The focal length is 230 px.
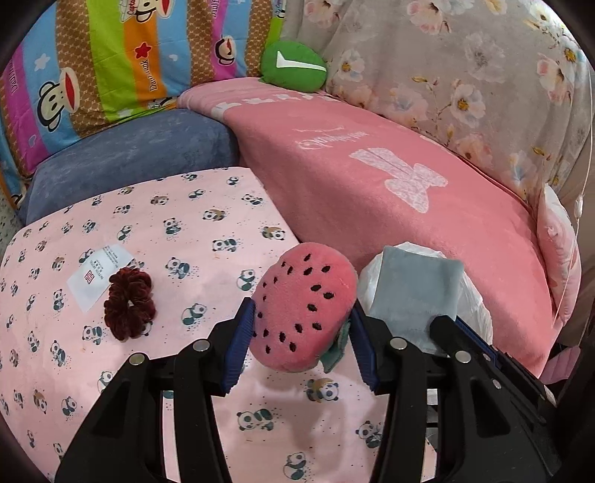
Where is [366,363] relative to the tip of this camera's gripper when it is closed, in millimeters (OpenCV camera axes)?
(26, 12, -55)

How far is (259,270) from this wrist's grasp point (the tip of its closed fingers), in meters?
0.17

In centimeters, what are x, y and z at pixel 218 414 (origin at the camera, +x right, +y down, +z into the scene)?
(-7.8, 16.8, 16.6)

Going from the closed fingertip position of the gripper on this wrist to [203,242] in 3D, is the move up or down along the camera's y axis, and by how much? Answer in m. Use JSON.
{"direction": "up", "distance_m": 0.034}

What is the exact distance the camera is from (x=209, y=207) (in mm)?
359

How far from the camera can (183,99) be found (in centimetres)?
75.0

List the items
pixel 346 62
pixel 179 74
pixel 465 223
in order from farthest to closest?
1. pixel 346 62
2. pixel 179 74
3. pixel 465 223

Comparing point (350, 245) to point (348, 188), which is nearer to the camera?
point (348, 188)

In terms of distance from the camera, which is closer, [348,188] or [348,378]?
[348,378]

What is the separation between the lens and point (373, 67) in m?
0.78

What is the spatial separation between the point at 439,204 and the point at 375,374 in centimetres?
48.3

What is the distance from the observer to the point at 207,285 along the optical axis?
10.41 inches

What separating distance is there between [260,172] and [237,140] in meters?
0.16

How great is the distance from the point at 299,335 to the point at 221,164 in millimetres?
720

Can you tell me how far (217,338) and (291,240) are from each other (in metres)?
0.27

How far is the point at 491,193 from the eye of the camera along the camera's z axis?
57.4cm

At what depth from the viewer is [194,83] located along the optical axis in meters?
0.76

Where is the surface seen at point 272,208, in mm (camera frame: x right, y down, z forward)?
(-45, -56, 388)

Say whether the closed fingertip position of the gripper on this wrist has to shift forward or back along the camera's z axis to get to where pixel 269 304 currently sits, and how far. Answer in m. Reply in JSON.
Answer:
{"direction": "back", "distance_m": 0.020}

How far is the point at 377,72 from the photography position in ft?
2.59

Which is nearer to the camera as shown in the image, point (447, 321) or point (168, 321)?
point (447, 321)

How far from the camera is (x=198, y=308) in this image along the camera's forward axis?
0.24 m

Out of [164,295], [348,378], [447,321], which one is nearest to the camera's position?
[447,321]

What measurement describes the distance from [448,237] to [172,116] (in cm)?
95.9

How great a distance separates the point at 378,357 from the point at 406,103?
3.517 feet

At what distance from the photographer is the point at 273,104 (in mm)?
691

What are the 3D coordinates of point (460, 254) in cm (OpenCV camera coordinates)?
(29.2, 2.3, 33.8)
